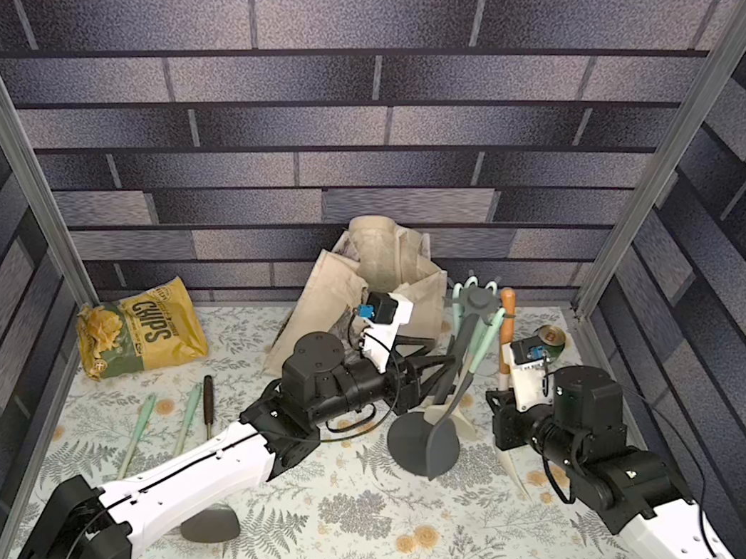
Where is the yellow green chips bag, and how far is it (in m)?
(161, 325), 1.097 m
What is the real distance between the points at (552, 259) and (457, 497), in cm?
61.1
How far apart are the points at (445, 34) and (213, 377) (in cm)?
76.0
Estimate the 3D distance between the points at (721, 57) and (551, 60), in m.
0.255
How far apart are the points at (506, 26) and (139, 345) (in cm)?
86.9
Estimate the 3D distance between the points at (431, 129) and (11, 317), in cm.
85.0
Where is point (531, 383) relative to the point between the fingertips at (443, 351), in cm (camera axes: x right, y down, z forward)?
10.7, 4.1, -2.2
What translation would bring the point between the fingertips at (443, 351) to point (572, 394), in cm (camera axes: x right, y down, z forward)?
10.9, 4.8, -12.3
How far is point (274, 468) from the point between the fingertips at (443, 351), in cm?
27.4
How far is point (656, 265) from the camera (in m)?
1.020
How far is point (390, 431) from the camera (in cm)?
101.5
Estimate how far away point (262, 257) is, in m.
1.167
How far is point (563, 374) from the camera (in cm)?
58.7
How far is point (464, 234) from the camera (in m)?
1.135
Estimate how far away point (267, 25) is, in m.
0.818
